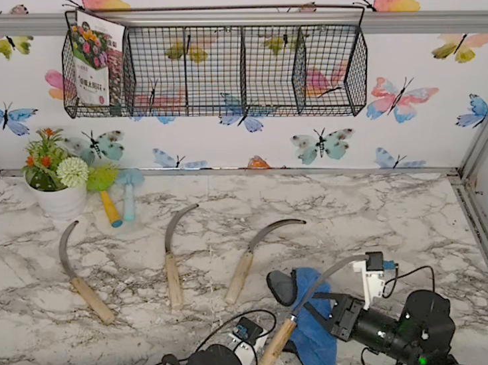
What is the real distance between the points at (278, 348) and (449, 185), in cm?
69.3
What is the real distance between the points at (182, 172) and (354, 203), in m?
0.426
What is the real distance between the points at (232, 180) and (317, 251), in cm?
28.0
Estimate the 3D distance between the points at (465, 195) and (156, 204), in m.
0.754
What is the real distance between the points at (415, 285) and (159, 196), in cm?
59.3
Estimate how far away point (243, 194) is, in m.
1.188
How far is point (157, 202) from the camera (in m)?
1.175
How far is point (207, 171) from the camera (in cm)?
126.9
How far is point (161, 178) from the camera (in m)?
1.235
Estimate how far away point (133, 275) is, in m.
1.045
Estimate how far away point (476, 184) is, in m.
1.248
